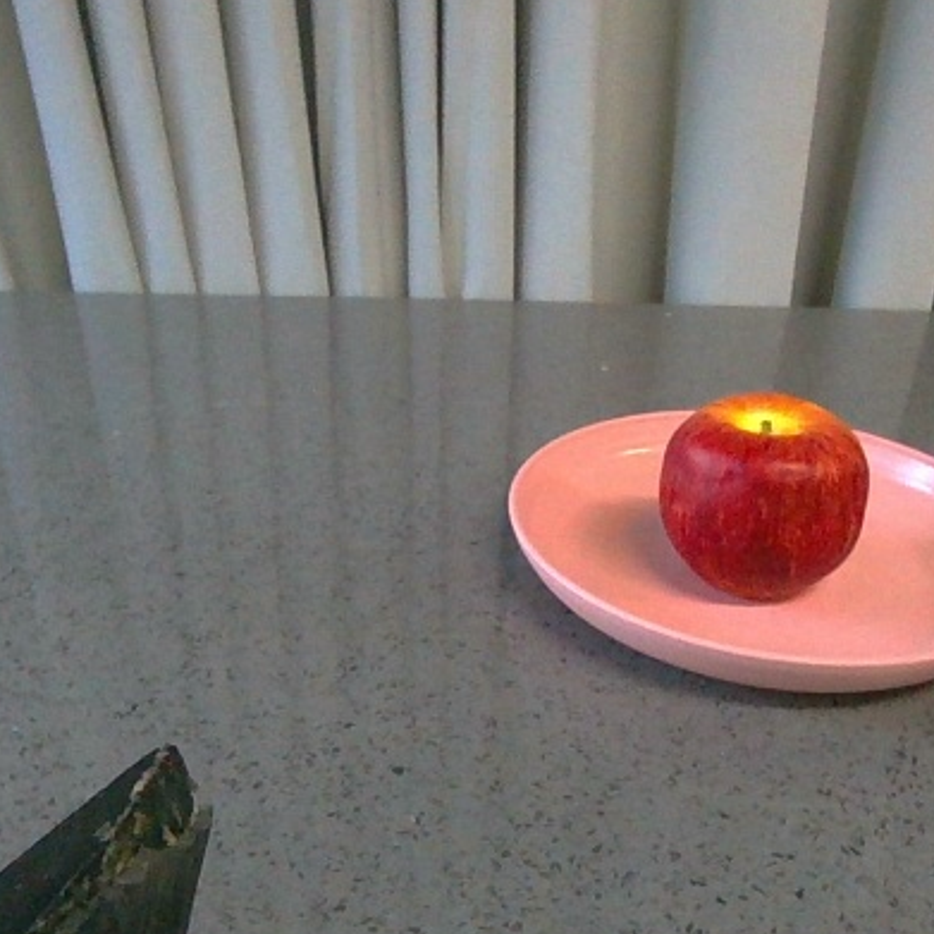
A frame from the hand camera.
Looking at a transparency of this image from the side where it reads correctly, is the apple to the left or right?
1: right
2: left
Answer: 1
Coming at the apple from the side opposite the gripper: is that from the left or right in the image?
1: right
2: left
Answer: 1
